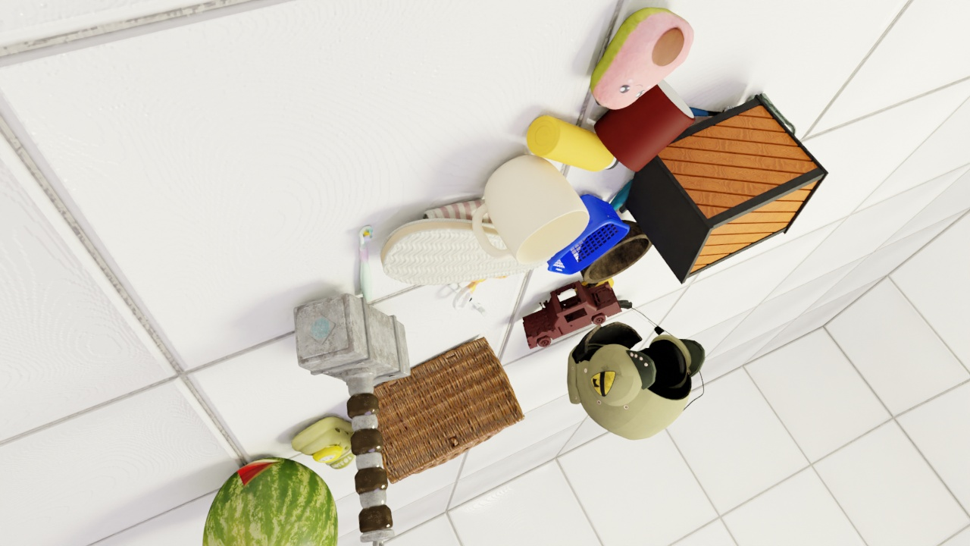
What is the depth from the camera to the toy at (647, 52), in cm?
68.3
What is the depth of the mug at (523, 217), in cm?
77.4
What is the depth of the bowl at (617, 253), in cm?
105.6
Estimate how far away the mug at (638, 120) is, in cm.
78.1
